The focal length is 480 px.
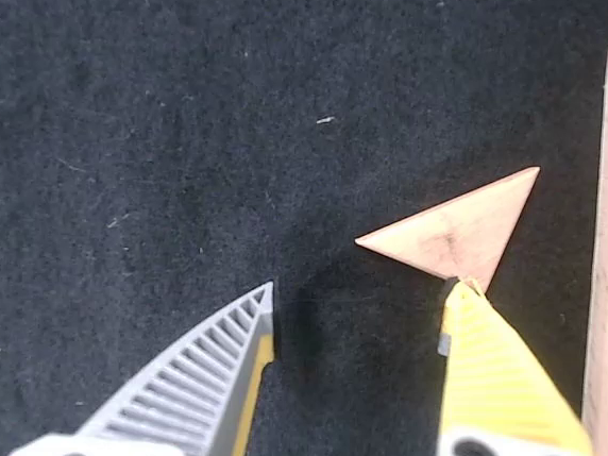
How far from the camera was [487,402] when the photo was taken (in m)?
0.086

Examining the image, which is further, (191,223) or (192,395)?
(191,223)

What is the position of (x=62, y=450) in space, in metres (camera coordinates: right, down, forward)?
(-0.036, 0.033, 0.072)

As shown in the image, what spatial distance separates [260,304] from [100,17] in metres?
0.085

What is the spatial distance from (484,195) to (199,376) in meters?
0.081

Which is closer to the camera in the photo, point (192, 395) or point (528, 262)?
point (192, 395)

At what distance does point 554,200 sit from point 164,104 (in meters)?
0.104

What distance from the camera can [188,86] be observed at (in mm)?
126

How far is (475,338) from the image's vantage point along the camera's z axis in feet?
0.336

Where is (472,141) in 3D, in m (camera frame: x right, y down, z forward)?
(0.043, -0.022, 0.125)

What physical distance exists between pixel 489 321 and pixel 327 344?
4.2 cm

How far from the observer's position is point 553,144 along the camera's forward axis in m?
0.124

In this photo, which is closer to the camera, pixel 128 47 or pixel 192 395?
pixel 192 395

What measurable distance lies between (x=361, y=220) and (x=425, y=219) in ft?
0.053

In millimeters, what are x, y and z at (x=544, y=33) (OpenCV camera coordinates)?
(61, -49, 123)

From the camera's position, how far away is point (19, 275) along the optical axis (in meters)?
0.131

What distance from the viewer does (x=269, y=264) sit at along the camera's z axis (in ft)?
0.419

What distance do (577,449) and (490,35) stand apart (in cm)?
9.6

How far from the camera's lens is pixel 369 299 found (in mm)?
128

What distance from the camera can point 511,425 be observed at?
81 millimetres

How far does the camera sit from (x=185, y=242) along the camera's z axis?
5.05 inches
